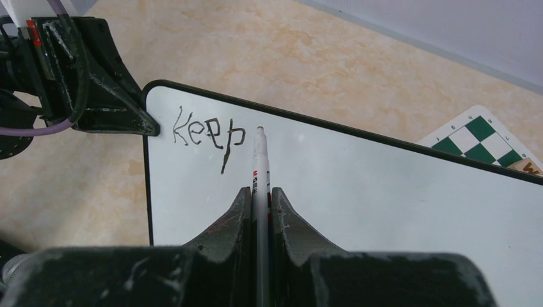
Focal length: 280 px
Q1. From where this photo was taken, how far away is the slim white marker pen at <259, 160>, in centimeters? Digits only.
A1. 15.9

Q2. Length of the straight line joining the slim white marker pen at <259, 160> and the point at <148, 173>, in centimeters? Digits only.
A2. 19.2

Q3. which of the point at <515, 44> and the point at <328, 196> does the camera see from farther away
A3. point at <515, 44>

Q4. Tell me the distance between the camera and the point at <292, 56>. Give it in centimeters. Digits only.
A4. 53.8

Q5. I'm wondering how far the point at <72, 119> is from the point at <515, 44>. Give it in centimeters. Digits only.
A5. 64.3

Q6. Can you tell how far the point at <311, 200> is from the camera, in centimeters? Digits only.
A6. 26.4

